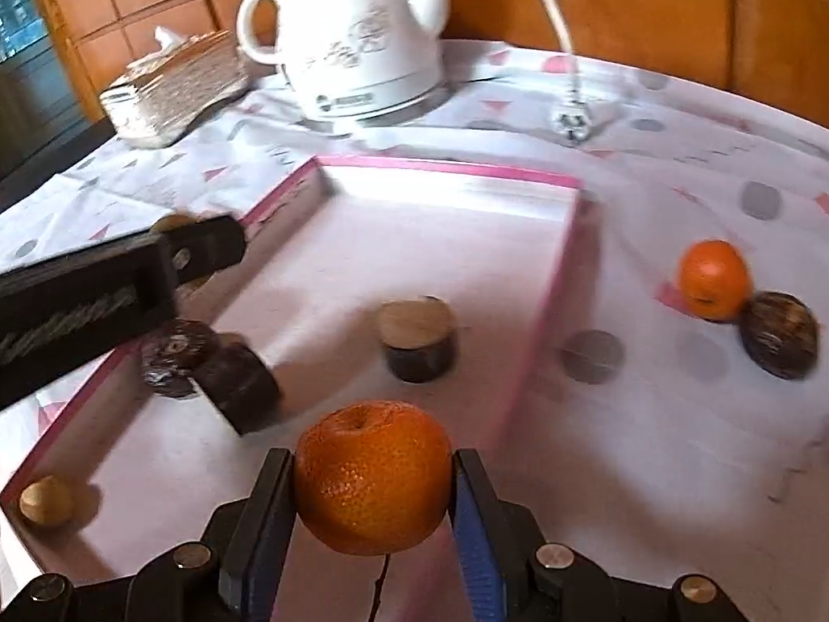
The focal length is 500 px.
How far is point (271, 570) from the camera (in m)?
0.085
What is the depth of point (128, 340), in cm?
8.7
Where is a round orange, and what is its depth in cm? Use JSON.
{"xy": [370, 470], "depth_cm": 10.3}
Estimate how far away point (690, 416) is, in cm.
17.4
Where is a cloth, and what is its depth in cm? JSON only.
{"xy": [652, 451], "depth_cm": 16.8}
